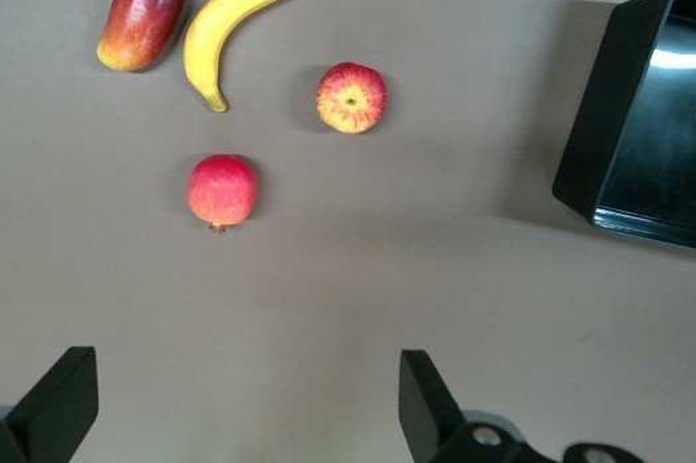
For the TCP to aim directly at the apple, the required in-plane correction is 3.1 inches right and 4.5 inches up.
For the jaws to reach the banana, they need to travel 1.7 inches left, 7.9 inches up and 15.4 inches forward.
Only counting the approach direction, the apple is forward of the fingertip plane by 14.5 inches.
